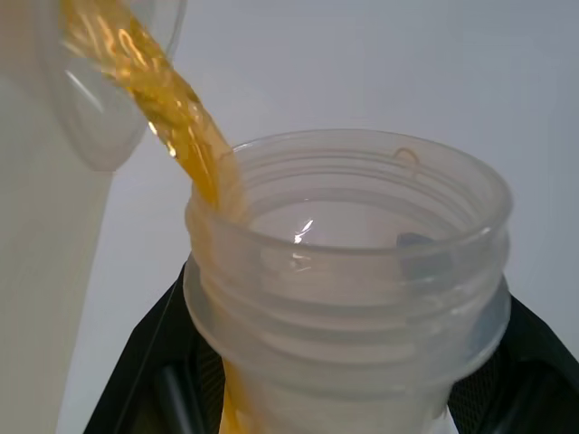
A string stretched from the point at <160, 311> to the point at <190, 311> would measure 0.006m.
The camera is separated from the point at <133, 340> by 0.066m.
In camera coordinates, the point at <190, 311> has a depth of 0.070m.
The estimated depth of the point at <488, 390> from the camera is 0.067m.
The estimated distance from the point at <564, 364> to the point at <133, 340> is 0.076m.
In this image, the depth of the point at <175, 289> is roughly 0.073m.
